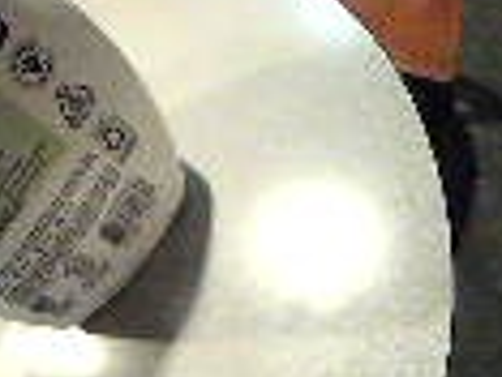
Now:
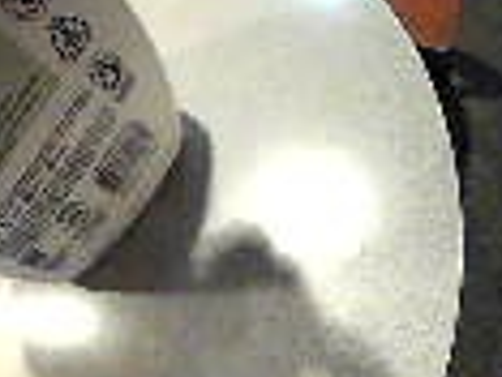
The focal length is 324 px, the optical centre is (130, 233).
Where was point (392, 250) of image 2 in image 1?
[387, 292]
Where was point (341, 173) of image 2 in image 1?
[336, 219]
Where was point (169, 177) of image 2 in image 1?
[171, 228]
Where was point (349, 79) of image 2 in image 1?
[344, 126]
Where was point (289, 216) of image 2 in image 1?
[289, 262]
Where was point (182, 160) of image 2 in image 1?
[183, 211]
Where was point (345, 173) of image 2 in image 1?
[340, 219]
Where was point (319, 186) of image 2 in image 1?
[315, 232]
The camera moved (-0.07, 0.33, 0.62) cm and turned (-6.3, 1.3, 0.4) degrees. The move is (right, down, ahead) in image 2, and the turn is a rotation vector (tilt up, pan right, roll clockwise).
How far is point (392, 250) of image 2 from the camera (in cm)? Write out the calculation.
Same point in image 1: (387, 292)
Lens distortion: too large to triangulate
Estimated depth ~ 7.5 cm
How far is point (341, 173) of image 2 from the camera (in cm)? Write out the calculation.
Same point in image 1: (336, 219)
Lens distortion: too large to triangulate
Estimated depth ~ 8.9 cm
